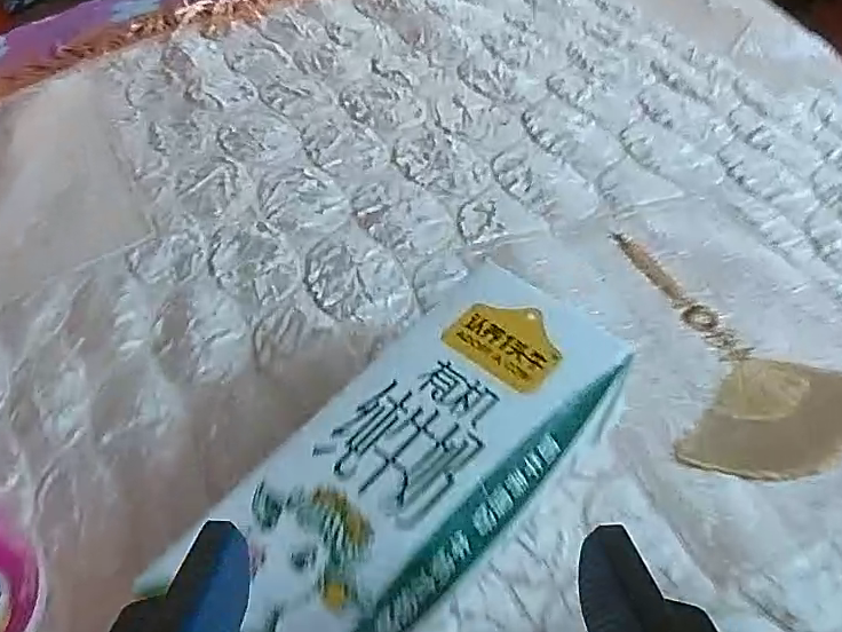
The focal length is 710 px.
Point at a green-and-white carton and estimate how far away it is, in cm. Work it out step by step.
Location: (412, 473)
Endpoints: (324, 408), (469, 567)
Apparent size = sqrt((469 - 324)**2 + (567 - 408)**2) = 215 px
Real size ~ 4.7 cm
Distance from the camera = focal length * real size / apparent size = 710 * 4.7 / 215 = 15.5 cm
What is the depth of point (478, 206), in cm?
24.4
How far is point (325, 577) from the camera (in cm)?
13.3
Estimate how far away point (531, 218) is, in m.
0.239
